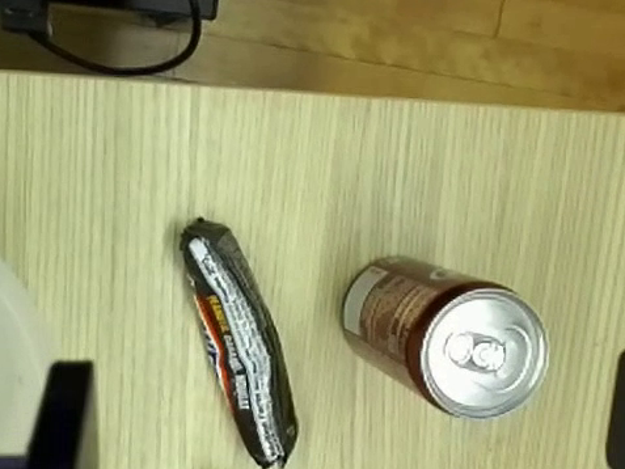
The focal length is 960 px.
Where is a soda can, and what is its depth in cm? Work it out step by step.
Pixel: (436, 324)
Endpoints: (411, 385), (481, 279)
Span in pixels = sqrt((481 - 411)^2 + (385 - 279)^2) = 127 px
Real span: about 5.1 cm
Depth = focal length * real span / span in pixels = 960 * 5.1 / 127 = 38.6 cm
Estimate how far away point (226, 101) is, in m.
0.457
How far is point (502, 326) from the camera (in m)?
0.381
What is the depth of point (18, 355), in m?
0.441
